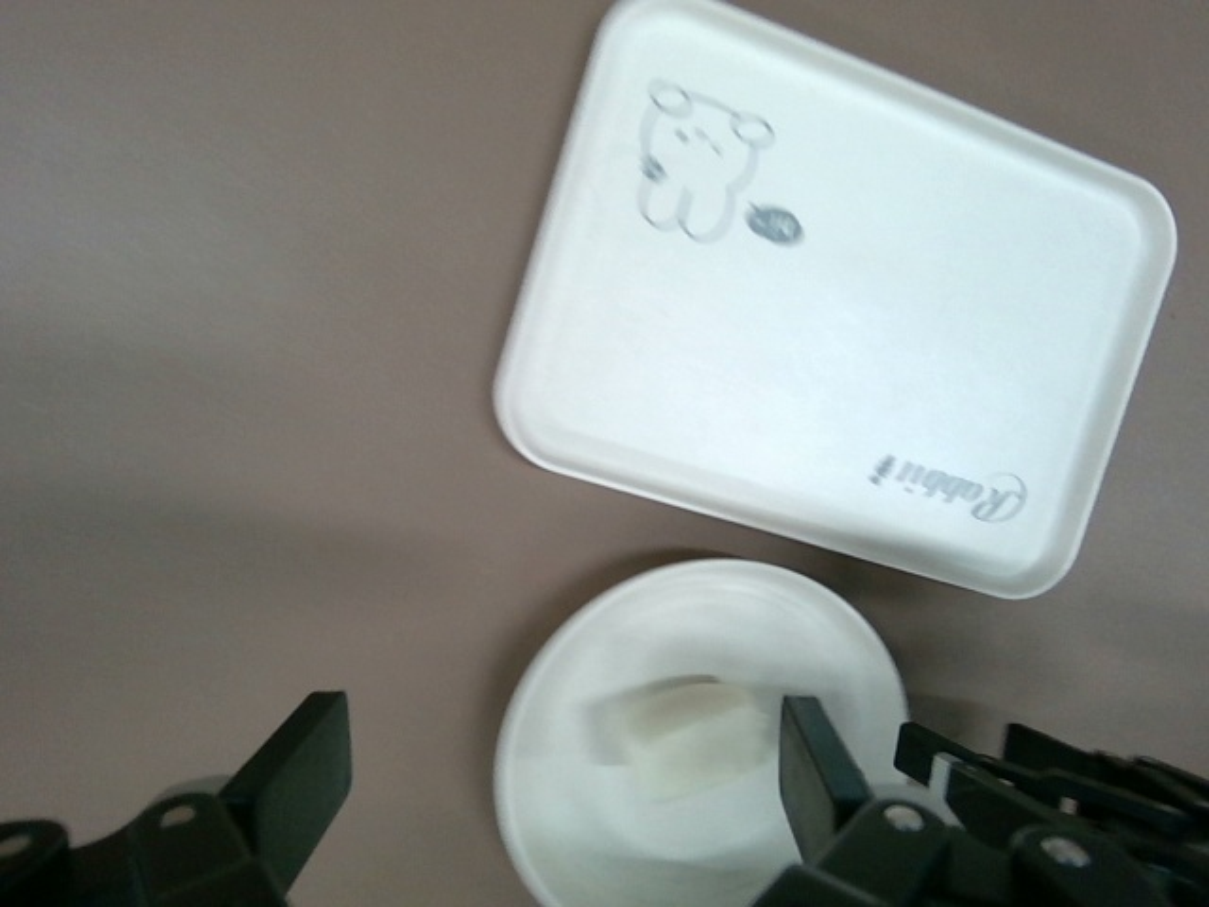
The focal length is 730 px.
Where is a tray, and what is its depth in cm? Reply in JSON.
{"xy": [834, 310], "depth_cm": 35.3}
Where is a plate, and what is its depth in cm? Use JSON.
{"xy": [590, 841], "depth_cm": 35.7}
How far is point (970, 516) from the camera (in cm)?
37.7
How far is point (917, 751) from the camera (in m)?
0.295
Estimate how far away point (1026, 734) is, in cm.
30.3
